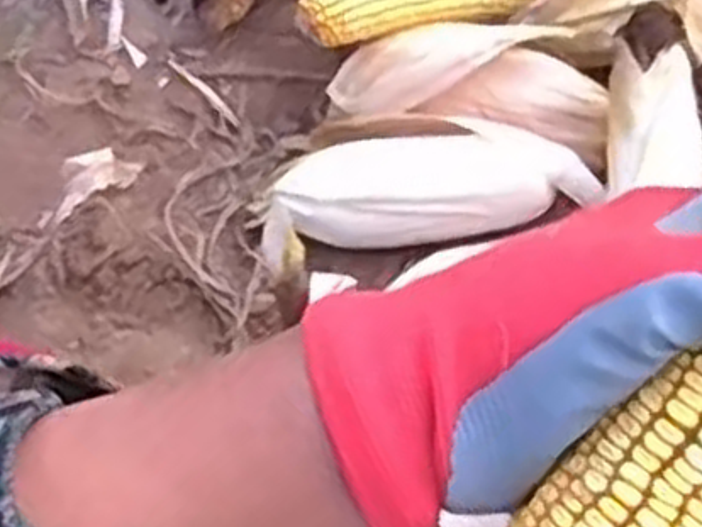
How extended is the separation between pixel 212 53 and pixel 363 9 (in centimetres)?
15.5

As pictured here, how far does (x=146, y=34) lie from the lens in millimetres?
973

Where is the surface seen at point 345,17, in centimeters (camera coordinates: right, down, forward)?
(-0.3, -17.3, 85.3)

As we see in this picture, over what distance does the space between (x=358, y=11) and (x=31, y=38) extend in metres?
0.29

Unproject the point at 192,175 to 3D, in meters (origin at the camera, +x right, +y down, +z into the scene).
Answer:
(-0.117, -0.065, 0.908)

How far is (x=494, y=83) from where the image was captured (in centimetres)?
84.6

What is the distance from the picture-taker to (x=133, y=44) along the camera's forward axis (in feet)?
3.18

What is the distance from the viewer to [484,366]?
11.07 inches

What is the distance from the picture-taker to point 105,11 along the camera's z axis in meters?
0.99

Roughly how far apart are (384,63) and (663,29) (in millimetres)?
200

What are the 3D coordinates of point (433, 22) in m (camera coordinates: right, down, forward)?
(0.060, -0.174, 0.869)

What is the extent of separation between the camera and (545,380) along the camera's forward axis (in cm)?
28.0

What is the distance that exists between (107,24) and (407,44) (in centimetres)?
26.6

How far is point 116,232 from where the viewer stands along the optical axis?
89.2 cm

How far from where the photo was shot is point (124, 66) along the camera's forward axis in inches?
37.77

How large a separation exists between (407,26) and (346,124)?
0.08 metres

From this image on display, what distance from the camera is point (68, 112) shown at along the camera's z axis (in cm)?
95.0
